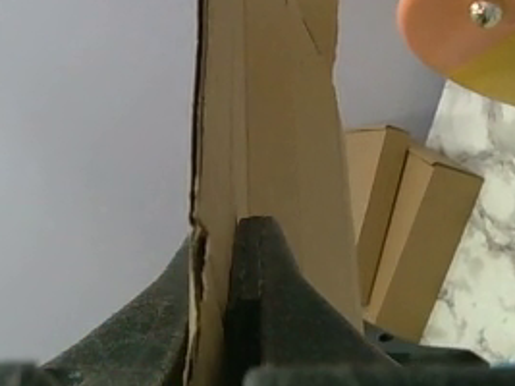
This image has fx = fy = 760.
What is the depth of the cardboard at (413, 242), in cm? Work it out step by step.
True size ~ 7.7 cm
Opposite edges: (386, 232), (452, 258)
Size in pixels = sqrt((452 - 386)**2 + (258 - 232)**2) = 71 px
Distance from the camera = focal length * true size / size in pixels = 760 * 7.7 / 71 = 82.4 cm
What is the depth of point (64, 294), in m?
0.917
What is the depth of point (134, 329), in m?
0.087
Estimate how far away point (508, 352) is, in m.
0.697
